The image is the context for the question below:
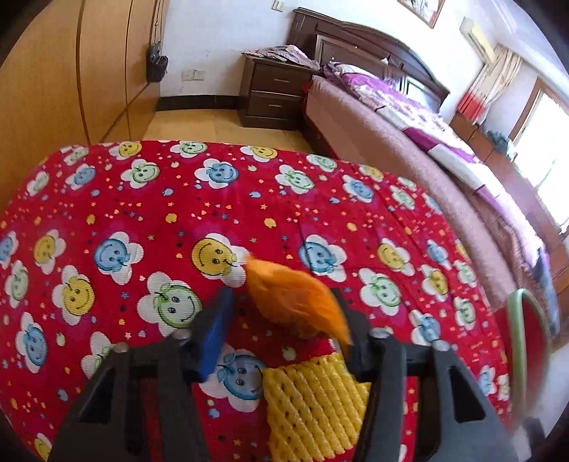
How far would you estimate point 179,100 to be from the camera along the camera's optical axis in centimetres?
133.7

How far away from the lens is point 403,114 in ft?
3.548

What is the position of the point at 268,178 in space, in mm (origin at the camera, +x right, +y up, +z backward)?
(-15, 48, -196)

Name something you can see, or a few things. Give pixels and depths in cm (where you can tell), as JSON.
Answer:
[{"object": "orange scrap", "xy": [292, 303], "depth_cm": 9.4}, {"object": "yellow foam net sleeve", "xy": [313, 403]}]

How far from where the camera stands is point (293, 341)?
0.376ft

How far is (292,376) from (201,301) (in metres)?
0.065

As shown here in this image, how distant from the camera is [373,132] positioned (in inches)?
33.55

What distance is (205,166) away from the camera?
18.5 centimetres

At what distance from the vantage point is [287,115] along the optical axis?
1.399 m

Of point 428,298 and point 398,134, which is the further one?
point 398,134

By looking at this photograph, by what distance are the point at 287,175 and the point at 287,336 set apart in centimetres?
14.6

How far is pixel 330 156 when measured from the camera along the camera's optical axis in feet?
3.861

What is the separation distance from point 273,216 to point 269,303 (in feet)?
0.264

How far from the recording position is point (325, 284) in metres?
0.143

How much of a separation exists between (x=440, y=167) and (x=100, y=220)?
1067 mm

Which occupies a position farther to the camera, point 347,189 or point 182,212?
point 347,189

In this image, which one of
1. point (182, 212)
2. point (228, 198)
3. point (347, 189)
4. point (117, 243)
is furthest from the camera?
point (347, 189)

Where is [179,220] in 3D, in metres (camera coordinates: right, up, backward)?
(-0.074, 0.007, -0.143)
